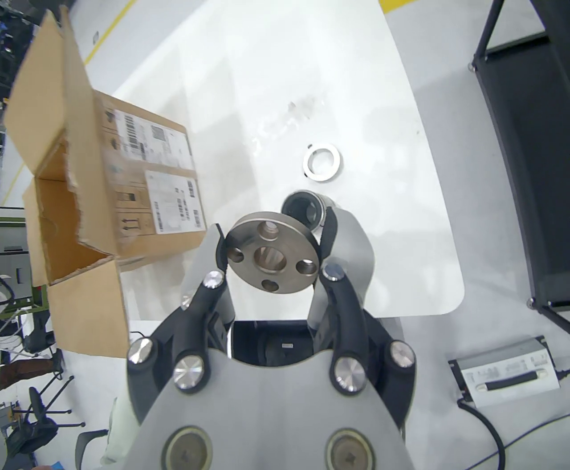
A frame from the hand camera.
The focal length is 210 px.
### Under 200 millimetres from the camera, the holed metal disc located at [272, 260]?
Yes

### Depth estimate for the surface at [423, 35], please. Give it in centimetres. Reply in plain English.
In this image, the depth of the surface at [423, 35] is roughly 68.7 centimetres.

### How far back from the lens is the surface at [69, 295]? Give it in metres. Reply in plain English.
The surface at [69, 295] lies at roughly 0.320 metres from the camera.

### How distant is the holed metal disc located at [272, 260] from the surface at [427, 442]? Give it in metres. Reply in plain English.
A straight line from the surface at [427, 442] to the holed metal disc located at [272, 260] would be 1.147 metres long.

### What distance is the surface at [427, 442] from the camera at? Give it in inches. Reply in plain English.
Seen from the camera, the surface at [427, 442] lies at a depth of 27.4 inches.

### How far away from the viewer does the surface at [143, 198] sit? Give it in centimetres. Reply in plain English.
Seen from the camera, the surface at [143, 198] lies at a depth of 30.1 centimetres.

